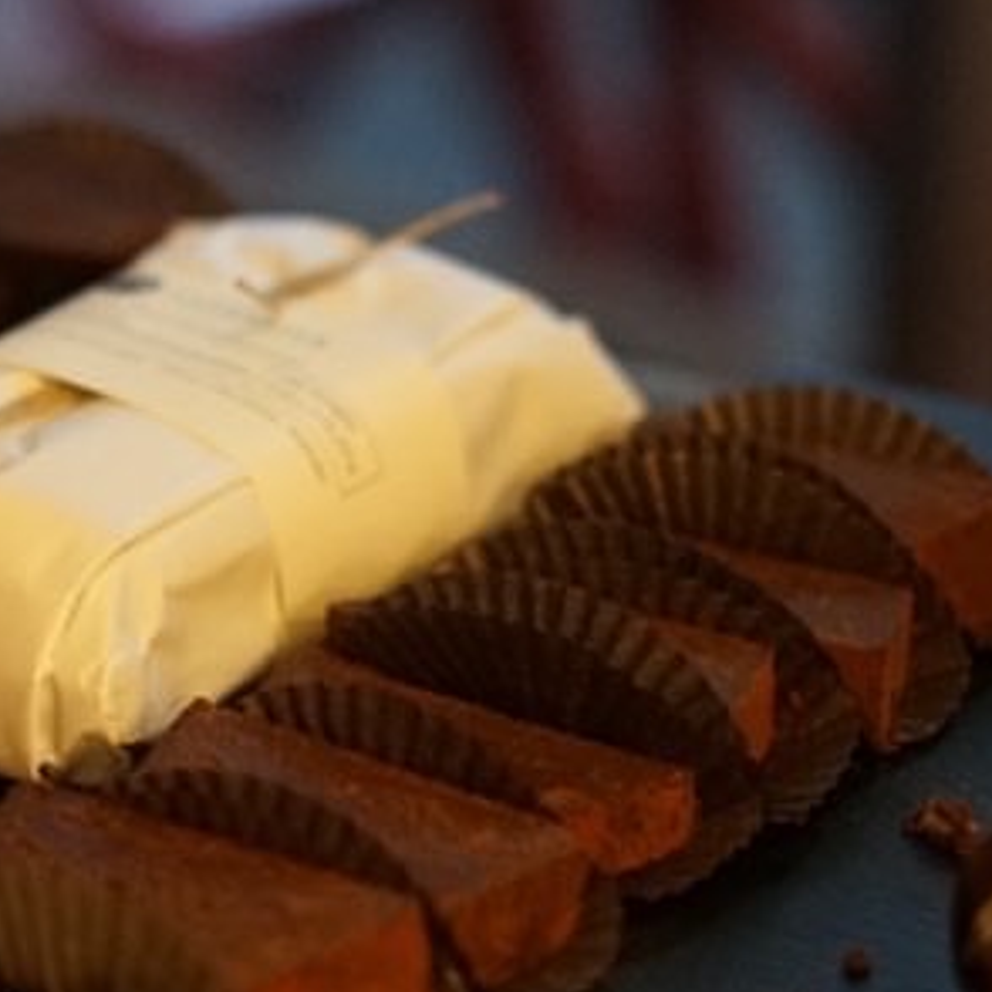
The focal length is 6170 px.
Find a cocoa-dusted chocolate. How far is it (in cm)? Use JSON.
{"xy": [183, 946], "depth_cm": 55.4}
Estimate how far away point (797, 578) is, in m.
0.62
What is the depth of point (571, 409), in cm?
66.3
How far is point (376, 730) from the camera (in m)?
0.59
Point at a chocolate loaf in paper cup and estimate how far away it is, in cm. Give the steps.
Pixel: (490, 757)
Edges: (261, 676), (693, 831)
Span in pixels = sqrt((693 - 261)^2 + (831 - 676)^2) = 459 px
Actual span ≈ 4.4 cm
Distance from the camera = focal length * actual span / span in pixels = 6170 * 4.4 / 459 = 59.1 cm
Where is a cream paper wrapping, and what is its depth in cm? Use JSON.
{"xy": [163, 487], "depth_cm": 62.0}
